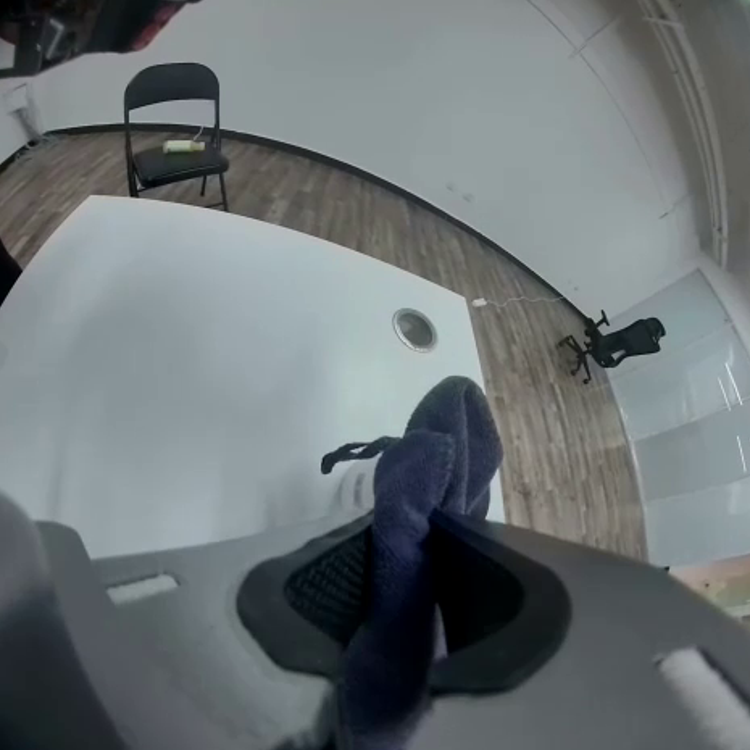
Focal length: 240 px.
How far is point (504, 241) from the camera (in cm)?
243.3
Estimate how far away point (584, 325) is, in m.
3.539
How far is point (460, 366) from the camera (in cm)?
31.6
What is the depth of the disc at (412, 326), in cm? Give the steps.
Real size ≈ 6.4 cm
Opposite edges: (396, 311), (433, 347)
Size in pixels = √((433 - 396)² + (347 - 311)²) = 52 px
Depth = focal length × real size / size in pixels = 240 × 6.4 / 52 = 29.5 cm
